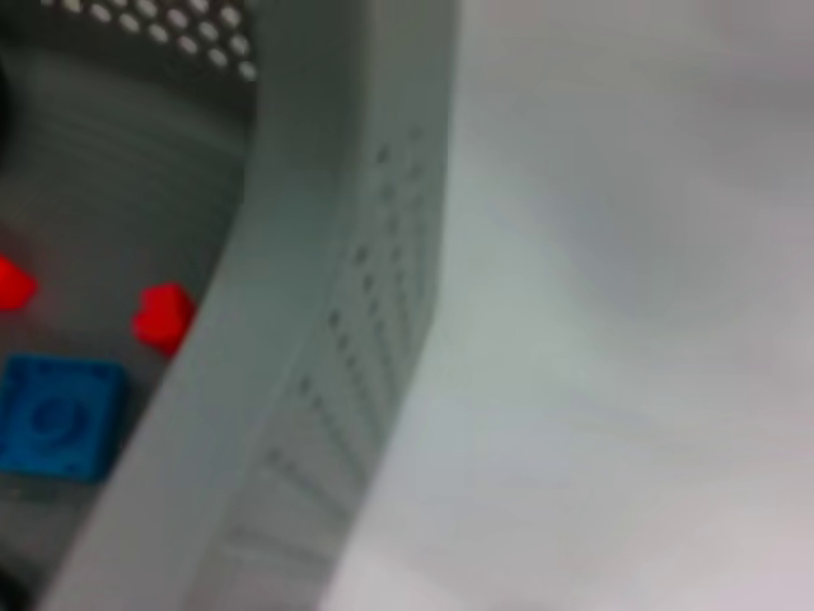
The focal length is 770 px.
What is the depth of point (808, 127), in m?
0.253
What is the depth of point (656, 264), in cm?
24.0
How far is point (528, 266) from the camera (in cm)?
24.1
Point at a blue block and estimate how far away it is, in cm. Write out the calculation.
Pixel: (57, 418)
Edges: (53, 477), (68, 358)
Span in pixels = sqrt((68 - 53)^2 + (477 - 358)^2) = 120 px
Actual span: about 3.3 cm
Distance from the camera = focal length * actual span / span in pixels = 770 * 3.3 / 120 = 21.2 cm
